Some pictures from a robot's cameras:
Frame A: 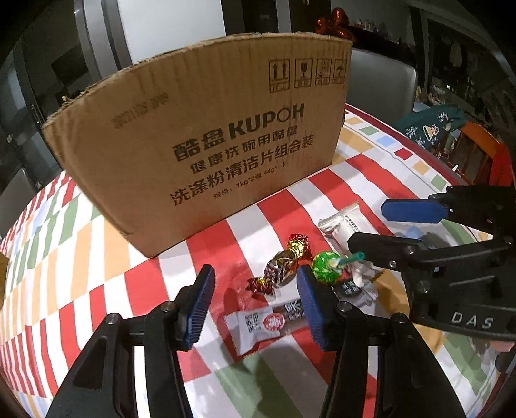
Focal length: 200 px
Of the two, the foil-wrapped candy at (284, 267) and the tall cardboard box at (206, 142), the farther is the foil-wrapped candy.
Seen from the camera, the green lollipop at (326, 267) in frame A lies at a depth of 12.9cm.
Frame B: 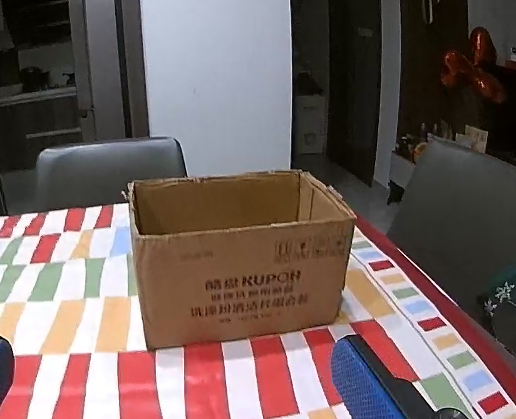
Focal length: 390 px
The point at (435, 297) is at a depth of 51.7cm.
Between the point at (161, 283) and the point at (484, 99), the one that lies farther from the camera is the point at (484, 99).
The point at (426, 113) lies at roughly 258.4cm from the camera.
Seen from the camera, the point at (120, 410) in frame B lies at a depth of 31.9cm.
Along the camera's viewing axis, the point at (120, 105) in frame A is 7.0cm out.
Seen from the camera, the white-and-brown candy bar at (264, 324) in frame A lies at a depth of 11.4cm.
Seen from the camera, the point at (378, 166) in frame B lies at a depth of 293.4cm.
